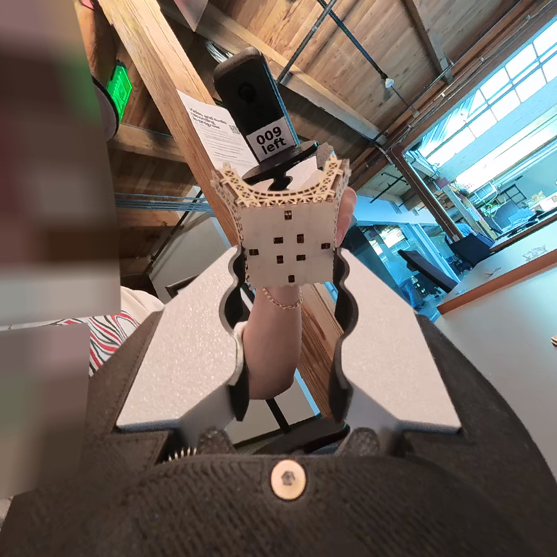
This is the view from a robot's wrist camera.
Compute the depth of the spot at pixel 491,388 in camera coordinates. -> 2.7 in
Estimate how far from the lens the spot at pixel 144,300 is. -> 16.9 in
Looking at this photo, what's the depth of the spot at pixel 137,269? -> 182.7 in
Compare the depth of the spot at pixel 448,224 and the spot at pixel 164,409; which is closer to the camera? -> the spot at pixel 164,409
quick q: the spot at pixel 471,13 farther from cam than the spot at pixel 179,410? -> yes
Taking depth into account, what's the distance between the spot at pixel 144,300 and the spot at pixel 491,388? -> 17.1 in
